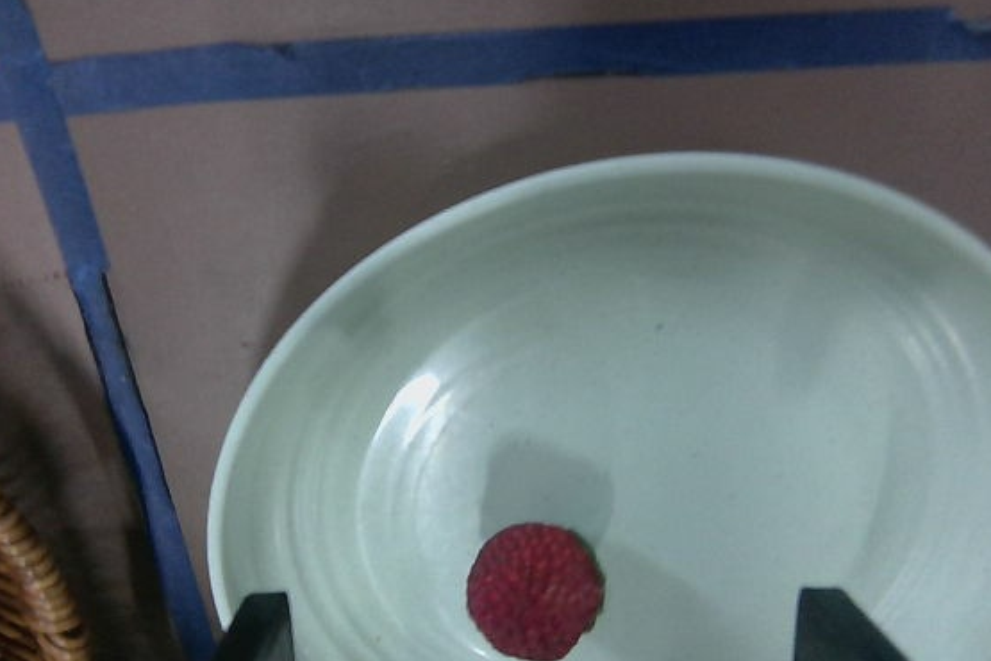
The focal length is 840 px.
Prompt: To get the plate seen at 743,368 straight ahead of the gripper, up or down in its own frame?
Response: up

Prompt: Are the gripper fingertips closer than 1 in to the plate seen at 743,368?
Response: no

